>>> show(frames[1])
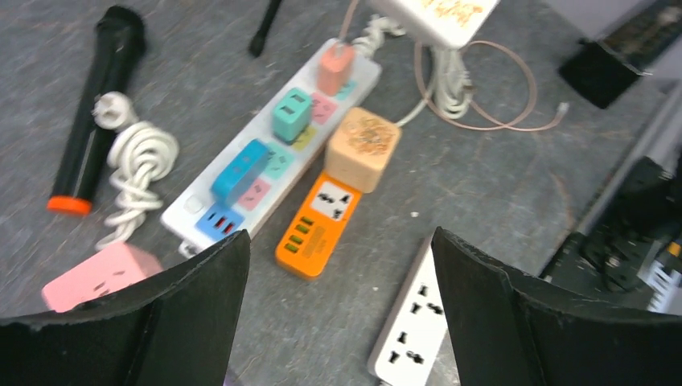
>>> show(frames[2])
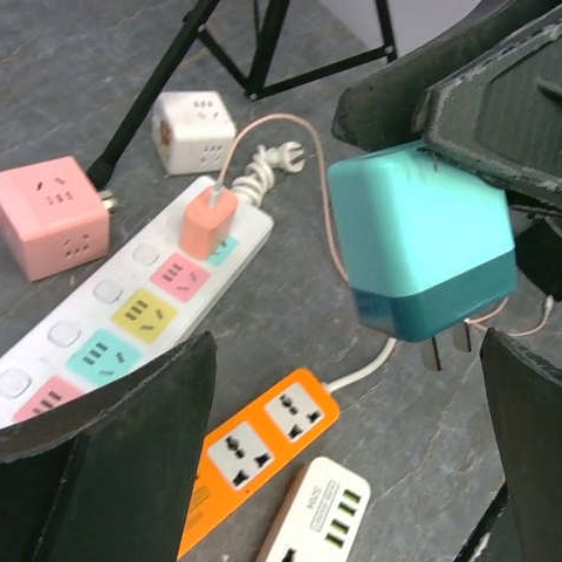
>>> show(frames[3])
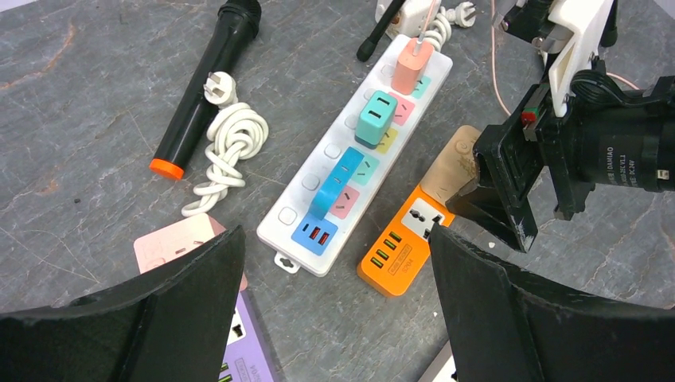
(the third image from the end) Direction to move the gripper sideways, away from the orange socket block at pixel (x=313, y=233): right.
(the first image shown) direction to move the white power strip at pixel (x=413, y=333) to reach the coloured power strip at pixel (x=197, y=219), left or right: left
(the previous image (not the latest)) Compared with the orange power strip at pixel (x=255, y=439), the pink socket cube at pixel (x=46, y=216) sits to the left in the photo.
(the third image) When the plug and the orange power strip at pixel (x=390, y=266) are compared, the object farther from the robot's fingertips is the plug.
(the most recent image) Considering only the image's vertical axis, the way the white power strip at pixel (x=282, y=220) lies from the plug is down.
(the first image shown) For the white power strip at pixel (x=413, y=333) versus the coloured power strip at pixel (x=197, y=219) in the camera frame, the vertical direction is down.
